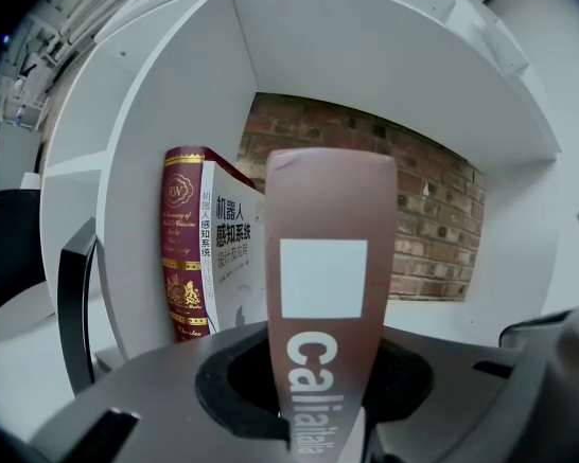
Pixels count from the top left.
Locate the red book and estimate the distance from the camera (cm).
=> [182, 246], 13.4 cm
Locate the brown book with one point.
=> [330, 283]
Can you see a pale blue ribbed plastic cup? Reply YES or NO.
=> NO
whats closer to the camera point [415, 138] or point [191, 330]
=> point [191, 330]
